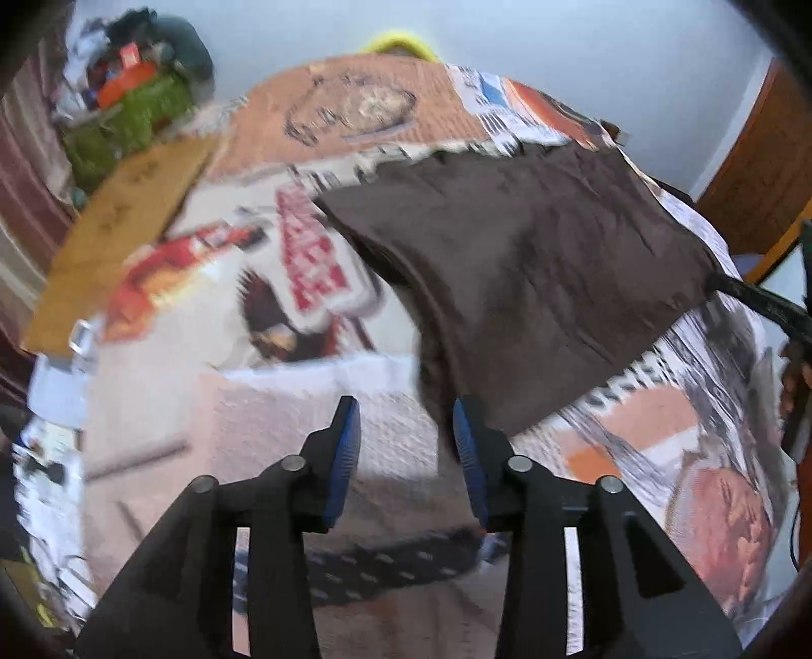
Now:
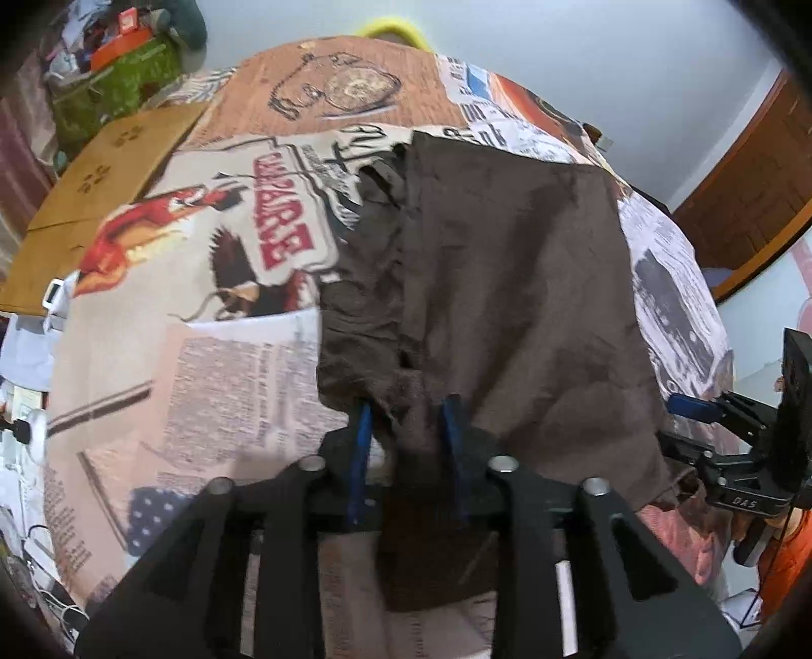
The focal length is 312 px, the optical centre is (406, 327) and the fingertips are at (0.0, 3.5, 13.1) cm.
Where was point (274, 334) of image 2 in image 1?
[313, 383]
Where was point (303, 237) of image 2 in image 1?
[336, 276]
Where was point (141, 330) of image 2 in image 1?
[172, 380]
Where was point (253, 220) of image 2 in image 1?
[280, 258]
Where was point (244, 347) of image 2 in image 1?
[283, 397]
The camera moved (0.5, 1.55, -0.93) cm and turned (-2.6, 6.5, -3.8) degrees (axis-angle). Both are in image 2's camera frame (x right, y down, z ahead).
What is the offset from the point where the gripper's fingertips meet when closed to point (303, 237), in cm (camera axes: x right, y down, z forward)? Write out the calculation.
In image 1: (336, 276)
Lens distortion: too large to triangulate
Estimated depth: about 19.6 cm
Right of the camera: about -6.9 cm
Down from the camera: about -6.1 cm
From the fingertips = (right, down, depth) - fingertips = (-6.9, -6.1, 19.6) - (0.0, 3.5, 13.1) = (-6.9, -9.6, 6.5) cm
Is that point where the fingertips would close? no
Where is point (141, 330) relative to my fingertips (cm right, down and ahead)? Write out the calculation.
In image 1: (172, 380)
Lens distortion: too large to triangulate
Estimated depth: about 15.8 cm
Right of the camera: about -18.4 cm
Down from the camera: about 0.2 cm
From the fingertips = (right, down, depth) - fingertips = (-18.4, 0.2, 15.8) - (0.0, 3.5, 13.1) = (-18.4, -3.3, 2.7) cm
Is that point where the fingertips would close? no
